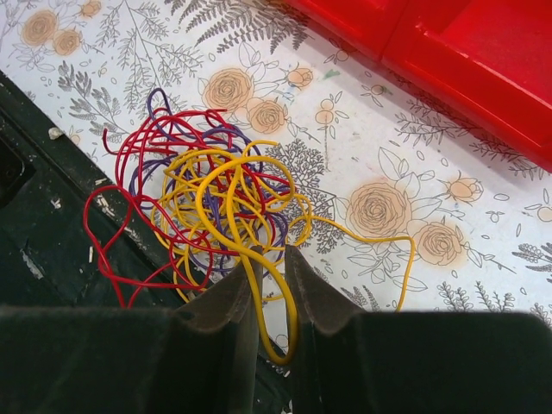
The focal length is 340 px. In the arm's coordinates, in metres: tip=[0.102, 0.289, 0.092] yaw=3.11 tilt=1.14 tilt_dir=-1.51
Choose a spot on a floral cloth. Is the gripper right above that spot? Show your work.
Floral cloth: pixel (388, 163)
Going straight down, the gripper lands at: (300, 270)
Error right in the picture ≈ 0.062 m
Error up in the picture ≈ 0.070 m
Picture right, in the arm's axes = (cos(yaw), sin(yaw)) = (cos(3.11), sin(3.11)) = (-1.000, 0.032)
Picture up, in the arm's axes = (-sin(yaw), cos(yaw)) = (-0.032, -1.000)
Move = error right × picture right + error up × picture up = 0.062 × (-1.000, 0.032) + 0.070 × (-0.032, -1.000) = (-0.064, -0.068) m
New position = tip + move = (0.102, 0.289) + (-0.064, -0.068) = (0.038, 0.221) m
Length of the move = √((-0.064)² + (-0.068)²) = 0.093 m
Lined up (within 0.02 m)? 0.093 ≥ 0.02, so no
